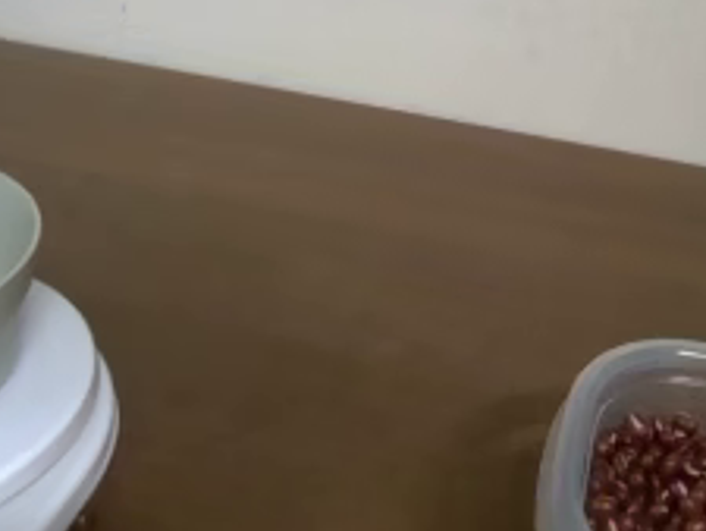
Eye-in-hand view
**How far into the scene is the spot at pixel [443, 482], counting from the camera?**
Close to 358 mm.

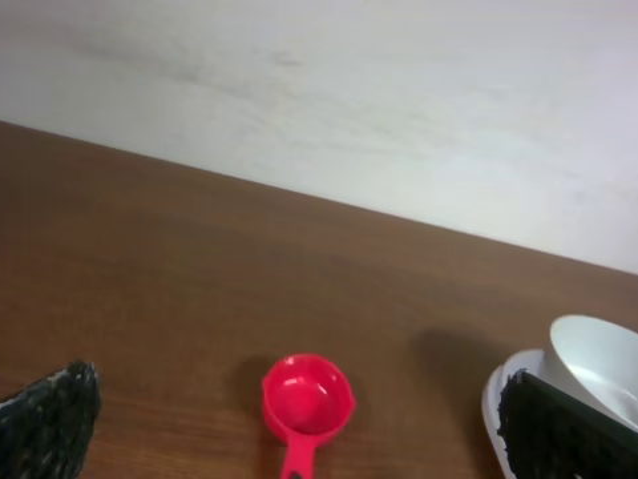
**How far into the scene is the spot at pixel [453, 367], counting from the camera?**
Close to 380 mm.

